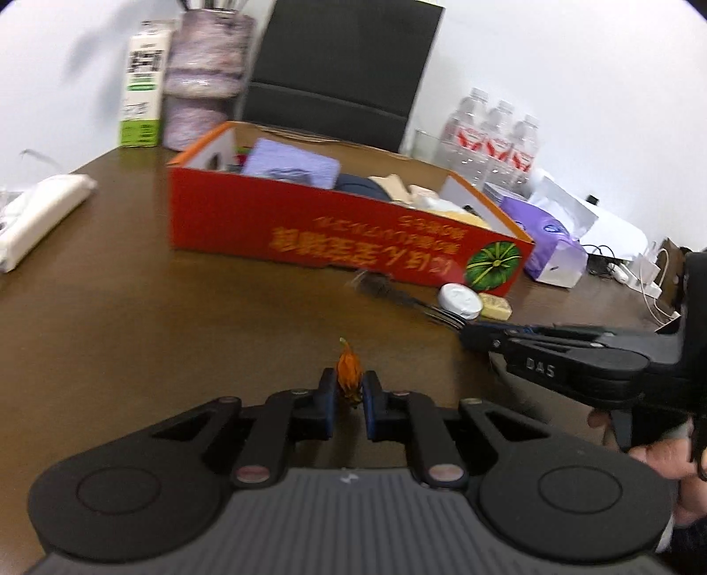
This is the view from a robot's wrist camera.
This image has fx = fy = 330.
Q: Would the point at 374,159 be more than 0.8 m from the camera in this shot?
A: nope
